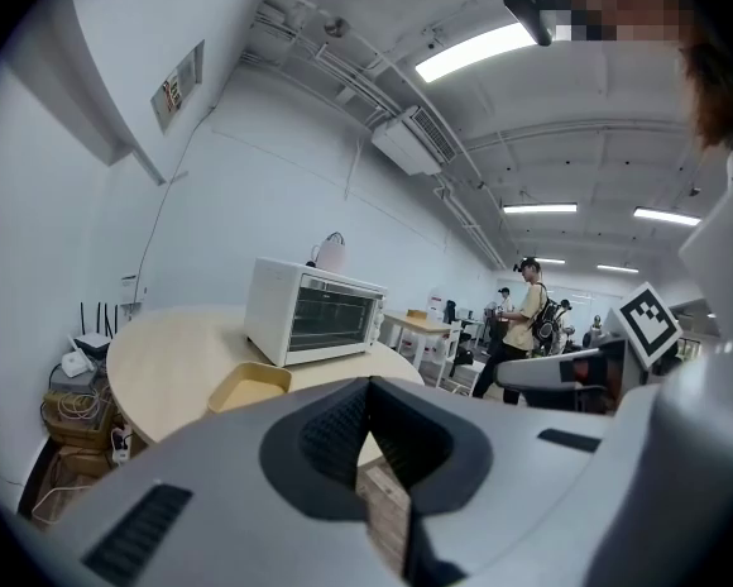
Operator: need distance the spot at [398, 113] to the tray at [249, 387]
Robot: 9.1 feet
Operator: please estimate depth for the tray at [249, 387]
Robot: Somewhere near 1.0 feet.
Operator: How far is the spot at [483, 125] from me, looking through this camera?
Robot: That's 5.7 feet.
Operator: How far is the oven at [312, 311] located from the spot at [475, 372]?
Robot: Roughly 6.2 feet.
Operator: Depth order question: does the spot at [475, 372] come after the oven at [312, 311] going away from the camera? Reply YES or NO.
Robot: YES
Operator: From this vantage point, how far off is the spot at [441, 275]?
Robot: The depth is 12.5 feet.
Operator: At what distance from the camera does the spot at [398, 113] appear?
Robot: It's about 5.7 feet away.
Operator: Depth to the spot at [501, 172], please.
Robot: Approximately 8.6 feet.
